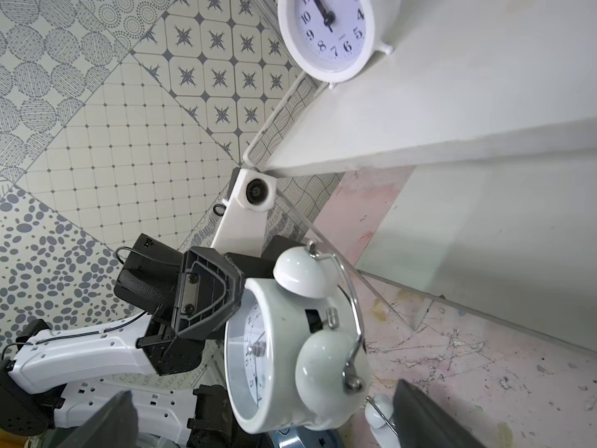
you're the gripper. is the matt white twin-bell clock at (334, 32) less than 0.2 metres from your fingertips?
no
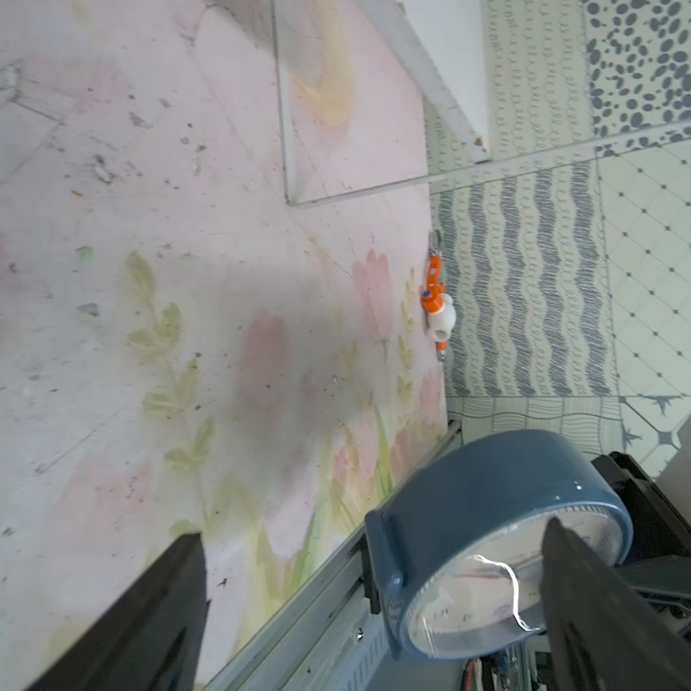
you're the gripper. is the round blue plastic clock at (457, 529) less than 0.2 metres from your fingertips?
yes
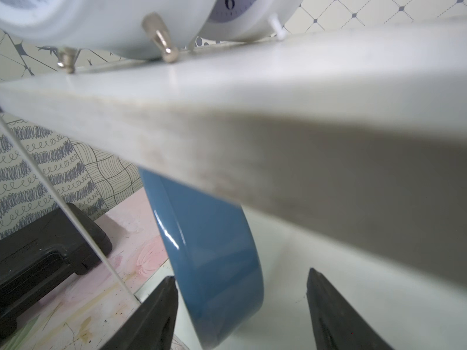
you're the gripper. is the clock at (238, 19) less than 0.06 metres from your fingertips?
no
